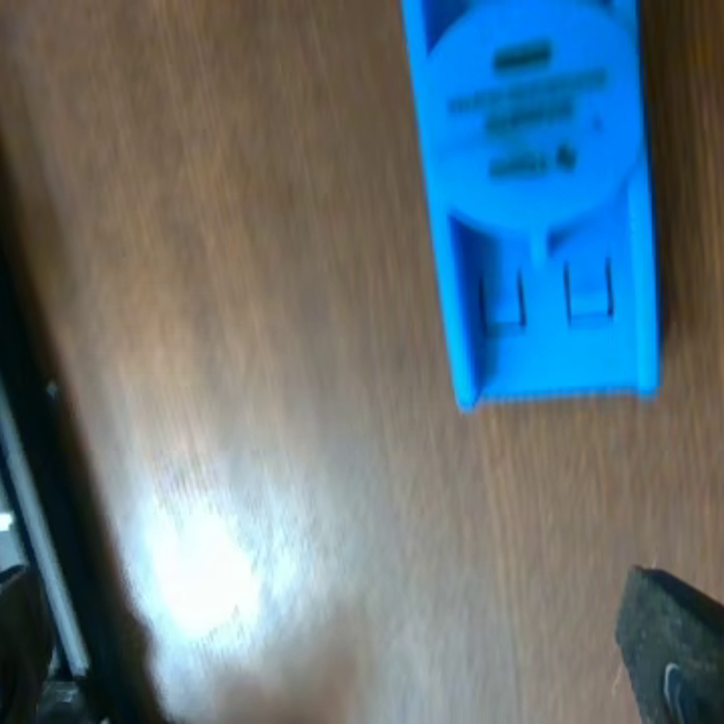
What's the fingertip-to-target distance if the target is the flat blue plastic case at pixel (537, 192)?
~0.108 m
